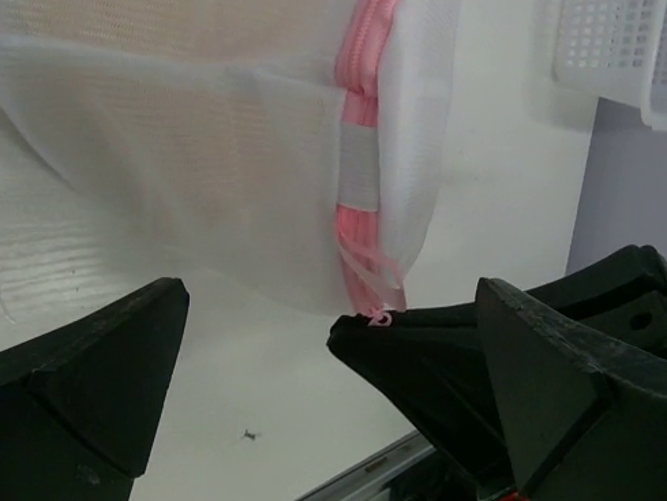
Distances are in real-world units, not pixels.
the spot at column 600, row 131 → the spot at column 487, row 421 length: 0.64 m
distance between the spot at column 212, row 255 and the spot at column 460, row 182: 0.26 m
deeper of the spot at column 487, row 421 and the spot at column 71, row 445: The spot at column 487, row 421
how much farther the spot at column 460, row 182 is than the spot at column 178, row 373: 0.17 m
the spot at column 212, row 255 compared to the spot at column 645, row 12, nearer: The spot at column 212, row 255
the spot at column 600, row 131 camera depth: 0.71 m
estimated 3D distance, the spot at column 71, row 445 to the spot at column 178, row 373: 0.21 m
